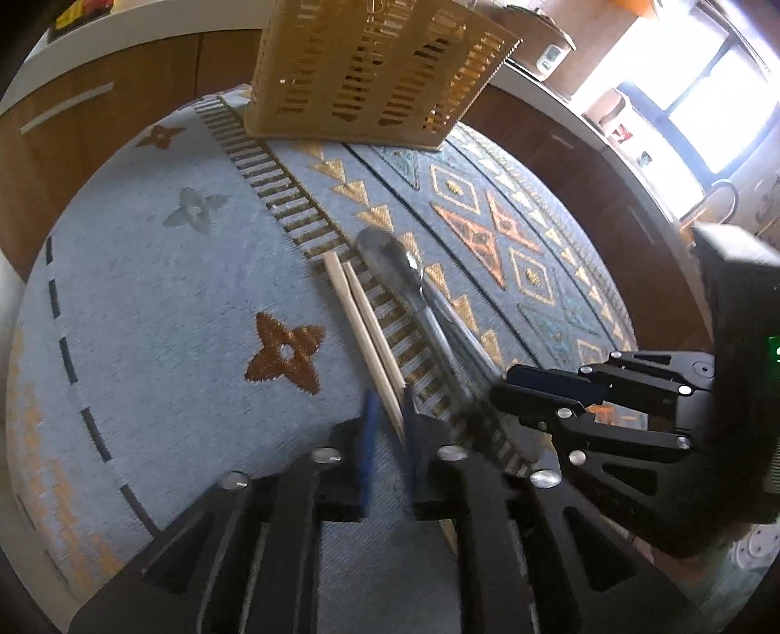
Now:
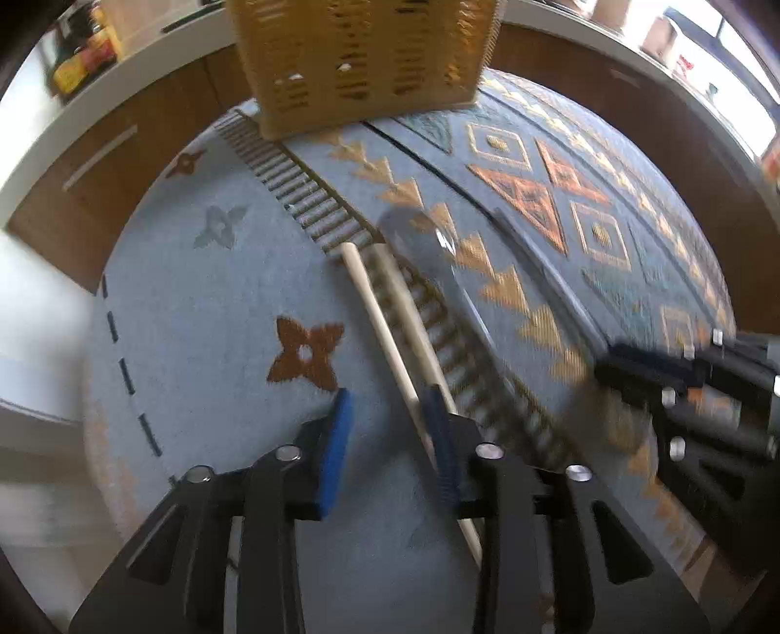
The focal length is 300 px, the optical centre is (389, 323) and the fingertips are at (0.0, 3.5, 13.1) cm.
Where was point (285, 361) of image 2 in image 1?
[266, 358]
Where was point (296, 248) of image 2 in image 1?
[277, 248]
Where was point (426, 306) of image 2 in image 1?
[399, 320]
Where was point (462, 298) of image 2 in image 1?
[429, 316]
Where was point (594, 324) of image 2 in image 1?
[527, 347]
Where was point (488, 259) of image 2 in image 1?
[446, 286]
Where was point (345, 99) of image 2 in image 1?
[334, 116]
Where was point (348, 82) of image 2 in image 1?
[345, 101]
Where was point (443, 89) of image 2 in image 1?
[418, 130]
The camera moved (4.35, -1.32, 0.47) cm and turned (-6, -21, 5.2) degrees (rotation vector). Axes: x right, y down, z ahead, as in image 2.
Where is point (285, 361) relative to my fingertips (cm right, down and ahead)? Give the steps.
Same point in image 1: (266, 358)
Lens distortion: small
Corrected for the turn = (266, 358) rotated by (6, 21, -5.2) degrees = (385, 330)
Shift in x = 385 - 285 = 100 px
Pixels from centre = 385 - 389 = -4 px
Depth = (focal length · move right - pixels from centre · move ahead) / shift = (300 · 4.35 - (-4) · 0.47) / 100 = (1305 - (-1.88)) / 100 = 1306.88 / 100 = 13.1 cm
Right of the camera ≈ -4.7 cm
Down from the camera ≈ 1.7 cm
From the fingertips = (right, down, depth) - fingertips = (-4.7, 1.7, 13.1) - (0.0, 3.5, 13.1) = (-4.7, -1.8, 0.0) cm
Between the fingers? maybe
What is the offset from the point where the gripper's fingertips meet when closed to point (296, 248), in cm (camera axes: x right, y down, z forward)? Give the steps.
Same point in image 1: (277, 248)
Lens distortion: small
Corrected for the turn = (277, 248) rotated by (6, 21, -5.2) degrees = (383, 225)
Shift in x = 383 - 296 = 87 px
Pixels from centre = 383 - 389 = -6 px
Depth = (focal length · move right - pixels from centre · move ahead) / shift = (300 · 4.35 - (-6) · 0.47) / 87 = (1305 - (-2.82)) / 87 = 1307.82 / 87 = 15.0 cm
Right of the camera ≈ -4.9 cm
Down from the camera ≈ -3.9 cm
From the fingertips = (right, down, depth) - fingertips = (-4.9, -3.9, 15.0) - (0.0, 3.5, 13.1) = (-4.9, -7.4, 1.9) cm
Between the fingers? no
